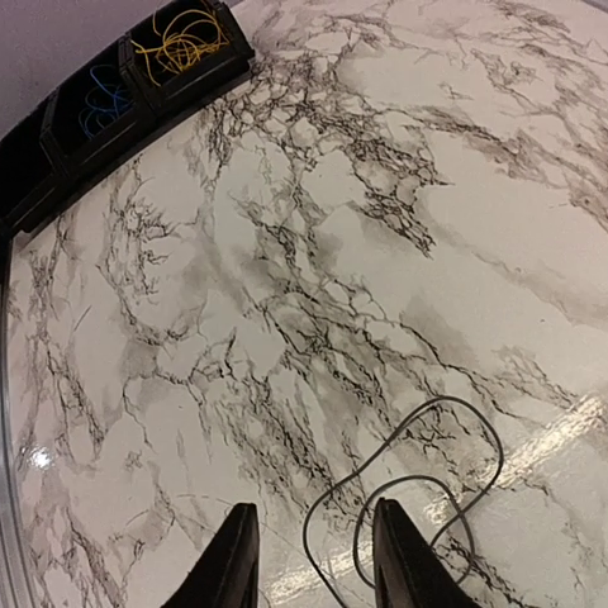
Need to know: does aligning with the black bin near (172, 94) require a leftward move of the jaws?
Yep.
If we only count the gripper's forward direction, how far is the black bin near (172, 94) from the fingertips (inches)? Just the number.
15.5
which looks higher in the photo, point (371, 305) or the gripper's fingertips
Point (371, 305).
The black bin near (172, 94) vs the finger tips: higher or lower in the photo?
Higher.
